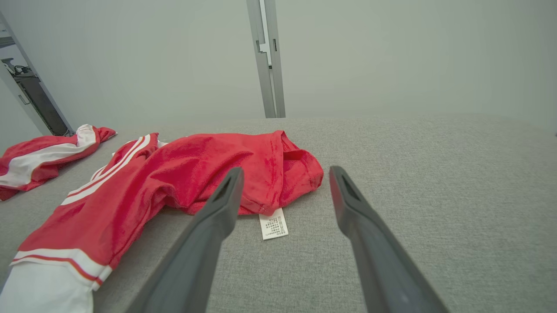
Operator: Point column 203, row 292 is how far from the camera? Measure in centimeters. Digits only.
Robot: 6.3
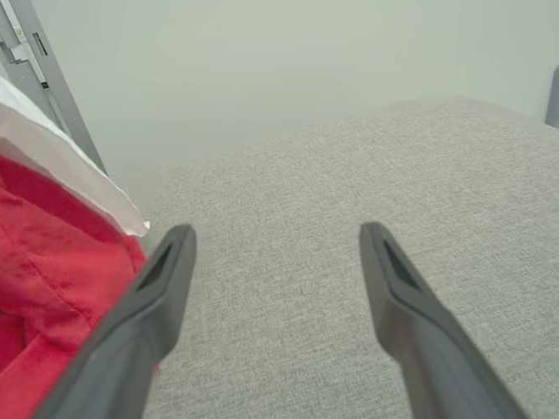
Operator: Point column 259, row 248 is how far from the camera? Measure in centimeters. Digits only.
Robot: 29.0
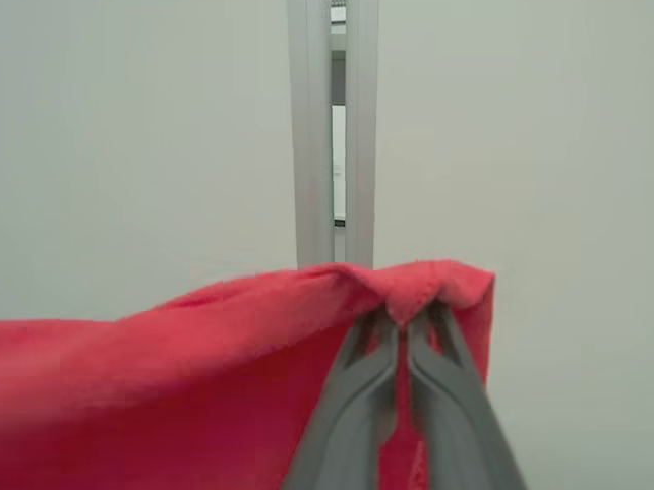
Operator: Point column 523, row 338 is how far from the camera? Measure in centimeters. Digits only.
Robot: 47.4
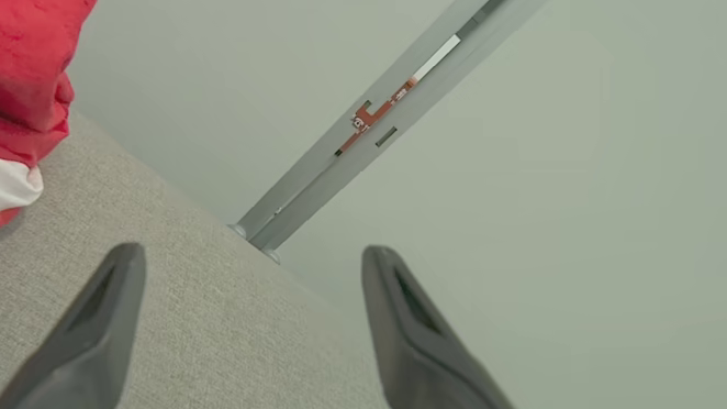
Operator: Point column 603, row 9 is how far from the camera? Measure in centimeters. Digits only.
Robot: 73.7
